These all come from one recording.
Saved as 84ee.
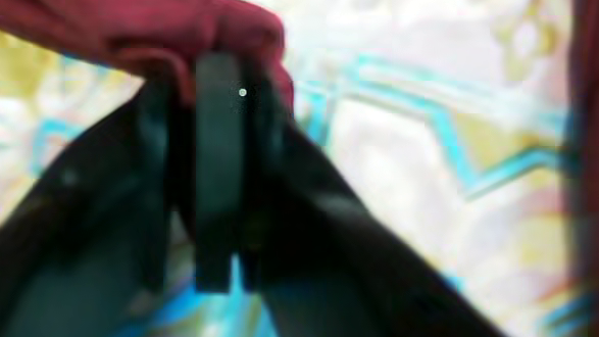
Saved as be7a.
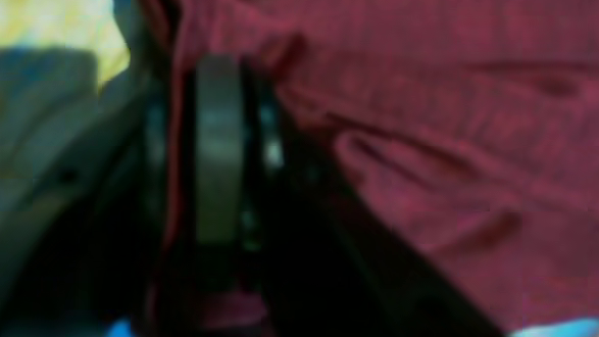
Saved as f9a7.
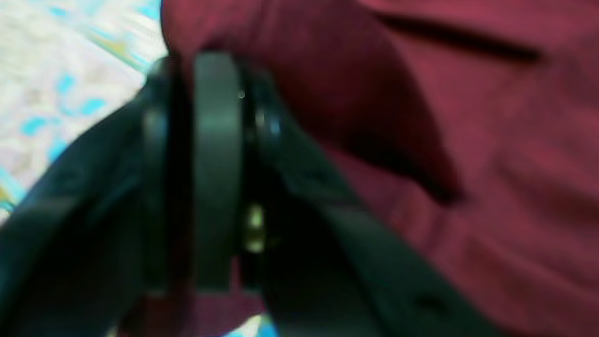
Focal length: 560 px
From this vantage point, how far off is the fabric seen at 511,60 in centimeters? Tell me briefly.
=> The range from the camera to the fabric seen at 511,60 is 23.7cm.
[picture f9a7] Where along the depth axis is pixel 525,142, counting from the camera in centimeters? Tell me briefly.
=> The camera is separated from pixel 525,142 by 21.7cm.
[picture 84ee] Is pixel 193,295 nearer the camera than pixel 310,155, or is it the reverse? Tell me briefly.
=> Pixel 193,295 and pixel 310,155 differ in depth, and the closer of them is pixel 310,155.
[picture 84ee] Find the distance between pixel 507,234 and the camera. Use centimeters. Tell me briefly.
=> From the lens, pixel 507,234 is about 13.1cm away.
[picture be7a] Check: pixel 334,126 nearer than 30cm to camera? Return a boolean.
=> true
